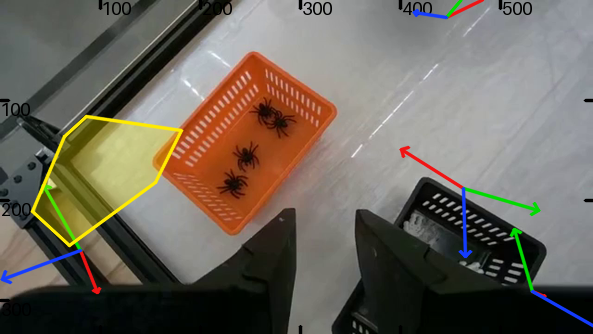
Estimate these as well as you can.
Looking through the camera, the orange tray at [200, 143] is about 32.1 centimetres away.
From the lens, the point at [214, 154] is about 33.7 centimetres away.
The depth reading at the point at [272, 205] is 32.3 centimetres.
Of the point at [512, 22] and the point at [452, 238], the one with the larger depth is the point at [512, 22].
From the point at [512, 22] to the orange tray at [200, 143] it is 38.2 centimetres.
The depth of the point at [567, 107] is 31.5 centimetres.
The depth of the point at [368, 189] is 31.7 centimetres.
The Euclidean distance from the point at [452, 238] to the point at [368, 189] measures 9.3 centimetres.
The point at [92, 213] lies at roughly 32.4 centimetres from the camera.
